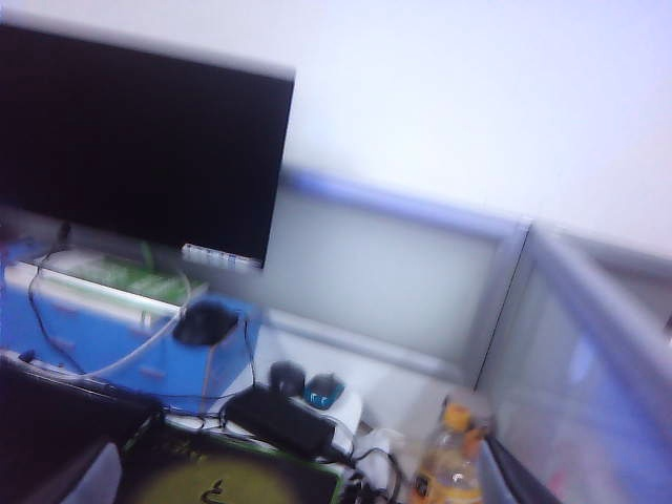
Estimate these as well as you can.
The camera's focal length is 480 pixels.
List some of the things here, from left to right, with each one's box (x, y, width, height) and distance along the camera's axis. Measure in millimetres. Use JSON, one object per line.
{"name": "black monitor", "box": [0, 25, 293, 242], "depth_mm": 755}
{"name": "blue storage box", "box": [0, 264, 261, 148], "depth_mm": 707}
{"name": "white cable", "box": [58, 270, 134, 111], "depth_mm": 708}
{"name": "black mouse pad", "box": [116, 425, 224, 79], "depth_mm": 620}
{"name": "black computer mouse", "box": [173, 301, 65, 44], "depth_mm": 717}
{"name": "black power adapter", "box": [225, 385, 121, 76], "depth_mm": 702}
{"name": "black computer mouse", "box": [269, 361, 37, 36], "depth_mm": 829}
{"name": "orange plastic bottle", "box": [410, 403, 72, 101], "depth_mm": 564}

